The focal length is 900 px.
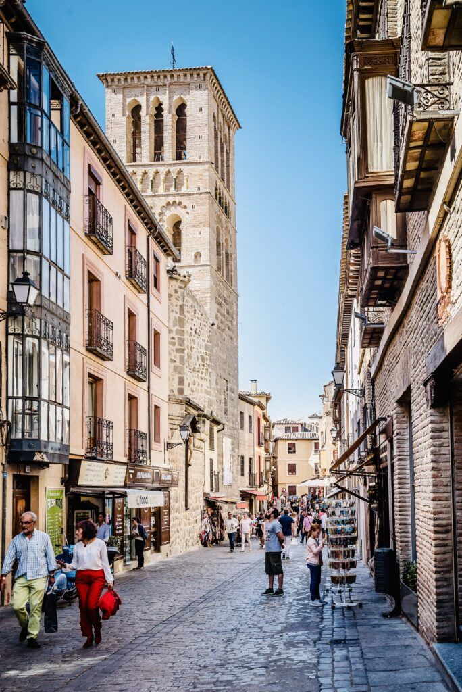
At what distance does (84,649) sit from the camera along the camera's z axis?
1078 centimetres

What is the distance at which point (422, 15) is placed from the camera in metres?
6.59

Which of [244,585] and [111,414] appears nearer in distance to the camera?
[244,585]

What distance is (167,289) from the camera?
111ft

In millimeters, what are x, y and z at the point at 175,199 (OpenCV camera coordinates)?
(-3321, -8823, 54531)

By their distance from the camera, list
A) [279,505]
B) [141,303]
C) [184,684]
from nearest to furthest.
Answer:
[184,684], [141,303], [279,505]

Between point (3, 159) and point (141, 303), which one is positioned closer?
point (3, 159)

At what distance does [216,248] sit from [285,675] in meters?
48.0

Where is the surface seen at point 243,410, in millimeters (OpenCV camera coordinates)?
(910, 4697, 65812)

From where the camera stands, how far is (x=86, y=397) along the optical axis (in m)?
21.5

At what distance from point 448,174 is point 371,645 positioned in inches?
226

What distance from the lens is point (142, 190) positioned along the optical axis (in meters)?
55.8

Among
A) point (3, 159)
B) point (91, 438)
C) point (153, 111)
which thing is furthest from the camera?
point (153, 111)

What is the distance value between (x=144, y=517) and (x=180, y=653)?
57.8ft

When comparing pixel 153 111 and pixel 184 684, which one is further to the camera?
pixel 153 111

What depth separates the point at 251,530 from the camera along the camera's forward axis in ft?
126

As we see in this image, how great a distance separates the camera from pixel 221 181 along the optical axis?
2307 inches

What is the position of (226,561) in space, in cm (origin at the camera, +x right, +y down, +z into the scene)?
(-13, 661, 2770)

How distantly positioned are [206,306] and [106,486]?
30709 mm

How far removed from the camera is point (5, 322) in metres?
16.8

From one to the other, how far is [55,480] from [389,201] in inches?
397

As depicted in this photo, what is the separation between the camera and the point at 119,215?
2628cm

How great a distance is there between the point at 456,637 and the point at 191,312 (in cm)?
2907
